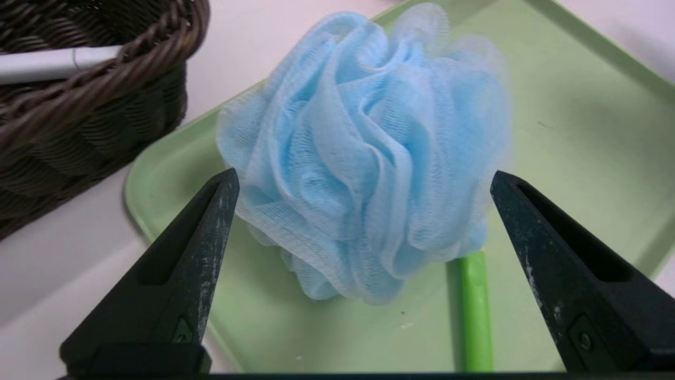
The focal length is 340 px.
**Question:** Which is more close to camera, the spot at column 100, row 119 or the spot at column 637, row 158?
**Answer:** The spot at column 100, row 119 is nearer.

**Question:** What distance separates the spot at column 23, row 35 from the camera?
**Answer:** The spot at column 23, row 35 sits about 24.4 cm away.

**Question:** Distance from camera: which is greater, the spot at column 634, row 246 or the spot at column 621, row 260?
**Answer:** The spot at column 634, row 246, by depth.

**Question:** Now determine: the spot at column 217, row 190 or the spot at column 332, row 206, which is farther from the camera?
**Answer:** The spot at column 332, row 206 is the farther one.

